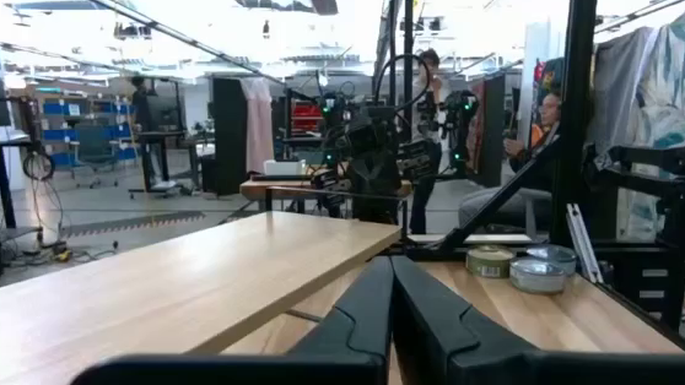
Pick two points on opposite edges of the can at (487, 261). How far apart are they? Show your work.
Actual size ≈ 7.2 cm
Edges: (467, 261), (510, 261)
Apparent size = 510 - 467 = 43 px
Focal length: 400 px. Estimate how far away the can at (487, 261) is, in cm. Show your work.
Depth = focal length × actual size / apparent size = 400 × 7.2 / 43 = 67.0 cm
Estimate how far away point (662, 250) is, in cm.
74.5
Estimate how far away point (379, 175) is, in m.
0.554
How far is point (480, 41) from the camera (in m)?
4.763
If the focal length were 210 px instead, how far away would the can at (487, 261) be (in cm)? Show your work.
Depth = focal length × actual size / apparent size = 210 × 7.2 / 43 = 35.2 cm
